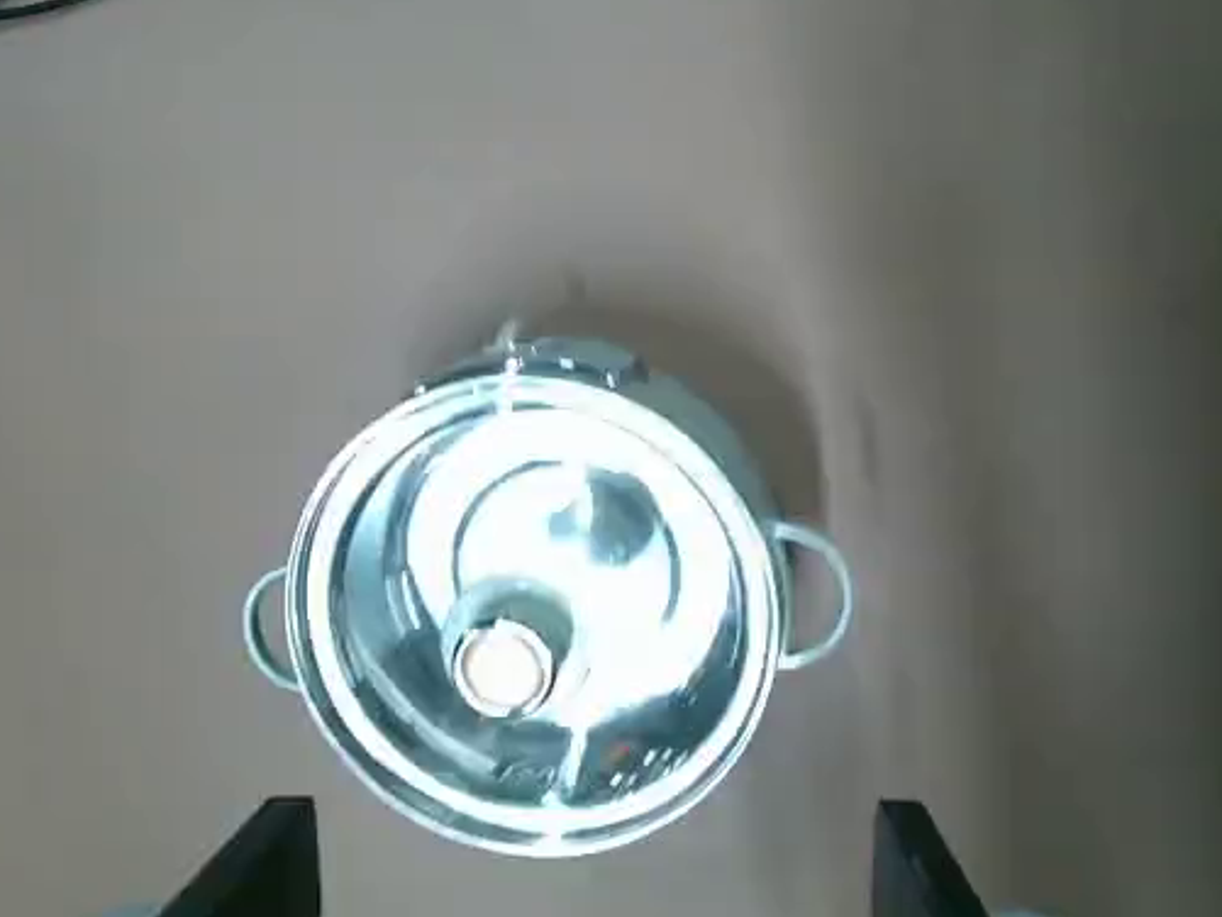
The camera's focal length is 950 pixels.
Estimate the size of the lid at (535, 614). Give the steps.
Actual size ≈ 24.3 cm
Opposite edges: (359, 438), (709, 788)
Size in the image = √((709 - 359)² + (788 - 438)²) = 495 px
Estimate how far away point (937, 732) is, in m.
0.590
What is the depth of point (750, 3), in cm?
51.0
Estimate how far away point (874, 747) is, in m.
0.595
